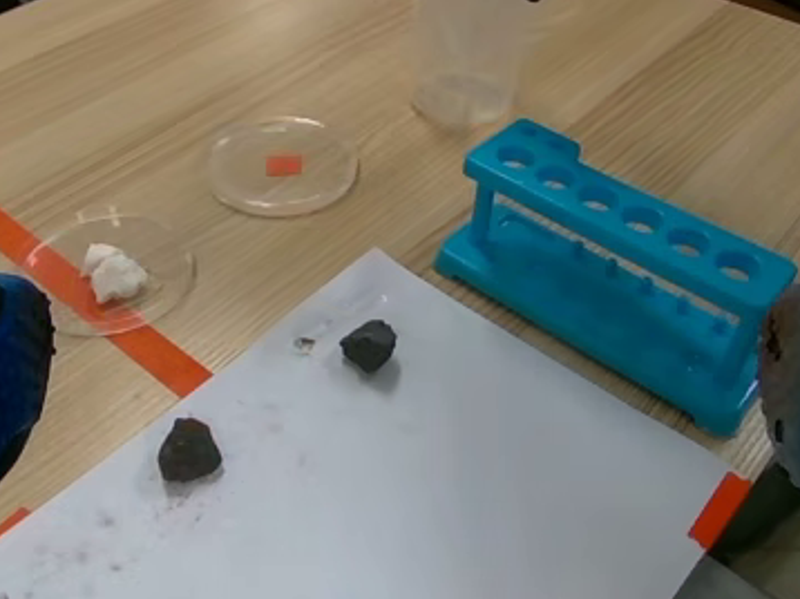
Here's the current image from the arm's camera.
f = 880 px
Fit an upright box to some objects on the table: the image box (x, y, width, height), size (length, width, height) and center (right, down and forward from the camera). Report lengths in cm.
1. blue test tube rack: [436, 118, 360, 318]; [16.1, 6.9, 7.8]; [10.4, -1.7, 42.8] cm

